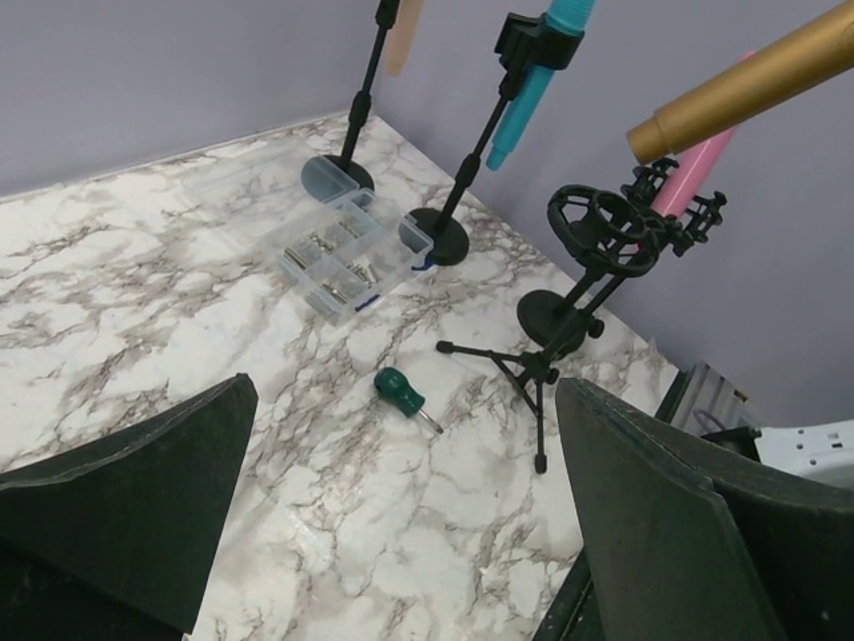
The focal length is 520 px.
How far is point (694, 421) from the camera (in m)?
0.761
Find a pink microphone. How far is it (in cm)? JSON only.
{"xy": [698, 160], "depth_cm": 53.1}
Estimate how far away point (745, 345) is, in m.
0.795
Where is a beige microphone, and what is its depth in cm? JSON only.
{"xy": [402, 36], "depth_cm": 66.4}
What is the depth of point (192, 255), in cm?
61.1
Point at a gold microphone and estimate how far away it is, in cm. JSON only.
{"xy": [817, 52], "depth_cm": 26.9}
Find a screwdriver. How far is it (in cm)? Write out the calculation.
Position in the image: (392, 386)
Opposite edges: (379, 372), (440, 433)
Size in pixels = √((440 - 379)² + (433 - 372)²) = 86 px
Physical size ≈ 9.8 cm
Distance = focal length · physical size / size in pixels = 520 · 9.8 / 86 = 59.3 cm
